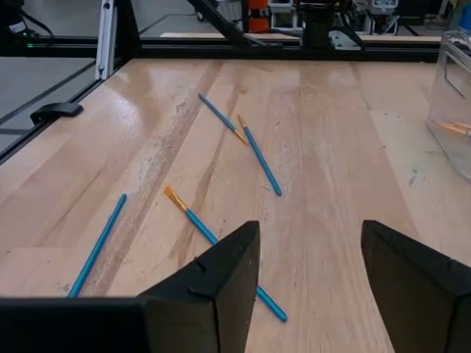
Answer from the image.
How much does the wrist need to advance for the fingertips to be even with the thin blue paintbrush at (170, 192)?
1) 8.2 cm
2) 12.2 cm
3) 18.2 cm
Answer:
3
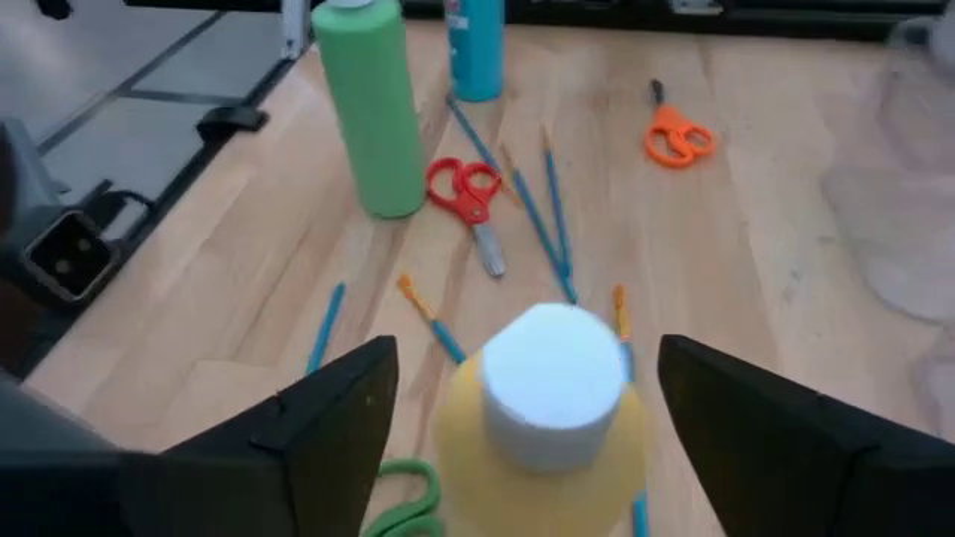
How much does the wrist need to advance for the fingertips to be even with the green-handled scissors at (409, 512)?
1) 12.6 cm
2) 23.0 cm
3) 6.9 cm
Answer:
3
